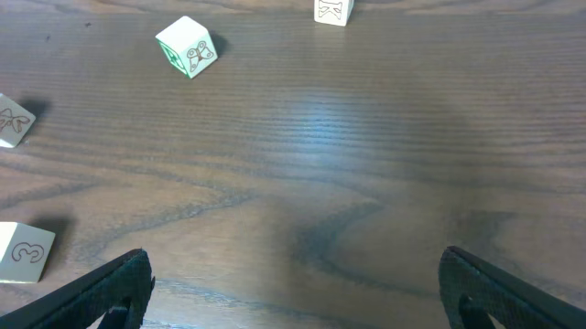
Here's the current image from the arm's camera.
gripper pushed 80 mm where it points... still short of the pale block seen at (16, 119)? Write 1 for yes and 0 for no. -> 1
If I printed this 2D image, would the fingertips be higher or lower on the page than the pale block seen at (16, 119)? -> In the 2D image, the fingertips appear lower than the pale block seen at (16, 119).
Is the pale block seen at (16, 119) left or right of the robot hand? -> Pretty sure it's left.
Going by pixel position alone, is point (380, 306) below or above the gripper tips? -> Point (380, 306) appears below the gripper tips in the shot.
